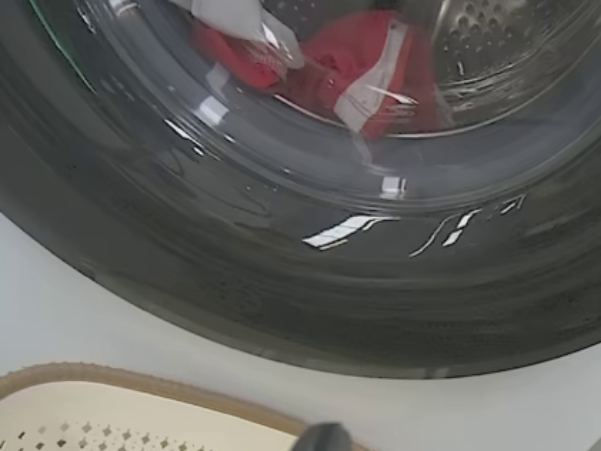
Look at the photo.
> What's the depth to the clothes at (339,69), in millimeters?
459 millimeters, roughly.
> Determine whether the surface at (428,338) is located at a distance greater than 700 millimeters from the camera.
No.
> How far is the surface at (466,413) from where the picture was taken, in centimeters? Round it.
Estimated at 48 centimeters.
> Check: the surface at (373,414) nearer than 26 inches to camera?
Yes.
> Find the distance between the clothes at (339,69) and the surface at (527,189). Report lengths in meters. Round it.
I'd say 0.16 meters.
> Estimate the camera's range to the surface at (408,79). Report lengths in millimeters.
That's 448 millimeters.
